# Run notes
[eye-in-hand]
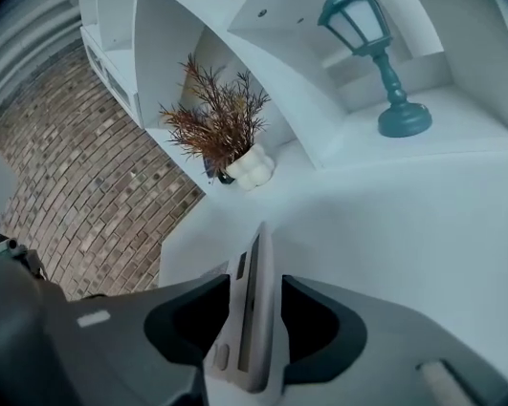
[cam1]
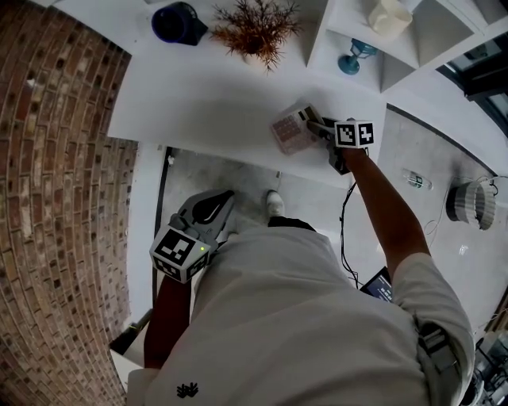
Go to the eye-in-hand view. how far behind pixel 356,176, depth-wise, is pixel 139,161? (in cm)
57 cm.
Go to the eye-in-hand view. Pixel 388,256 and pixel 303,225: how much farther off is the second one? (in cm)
8 cm.
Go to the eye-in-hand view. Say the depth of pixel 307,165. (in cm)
25 cm.
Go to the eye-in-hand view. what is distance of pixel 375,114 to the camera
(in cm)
20 cm.
